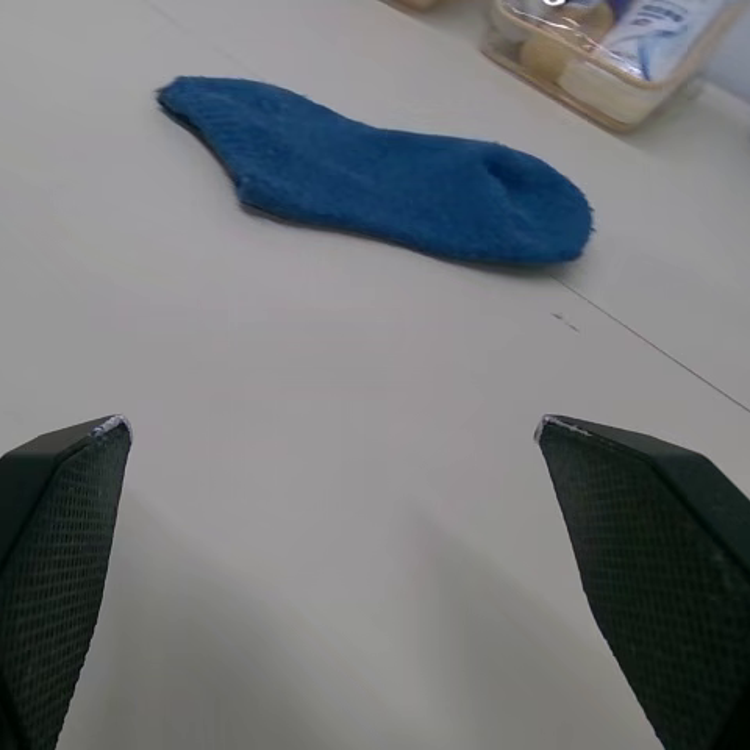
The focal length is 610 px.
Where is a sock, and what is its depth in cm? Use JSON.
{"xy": [460, 199], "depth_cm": 23.8}
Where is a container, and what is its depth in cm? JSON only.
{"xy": [616, 58], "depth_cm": 35.3}
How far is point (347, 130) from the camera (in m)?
0.25
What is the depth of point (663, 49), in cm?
34.9
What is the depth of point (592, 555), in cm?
8.5
